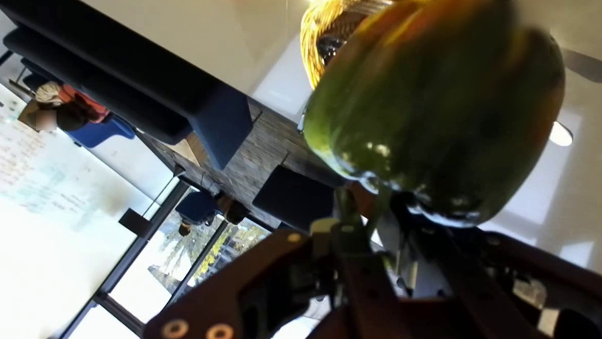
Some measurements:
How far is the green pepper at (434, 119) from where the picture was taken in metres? 0.117
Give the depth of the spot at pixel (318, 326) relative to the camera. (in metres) 0.087
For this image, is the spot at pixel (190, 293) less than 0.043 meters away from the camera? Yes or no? No.
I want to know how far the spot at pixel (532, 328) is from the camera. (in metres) 0.076
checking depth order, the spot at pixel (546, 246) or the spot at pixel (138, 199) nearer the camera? spot at pixel (546, 246)
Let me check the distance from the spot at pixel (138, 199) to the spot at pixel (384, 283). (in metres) 6.128
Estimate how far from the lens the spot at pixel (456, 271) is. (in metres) 0.097
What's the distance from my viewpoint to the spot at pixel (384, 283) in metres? 0.092
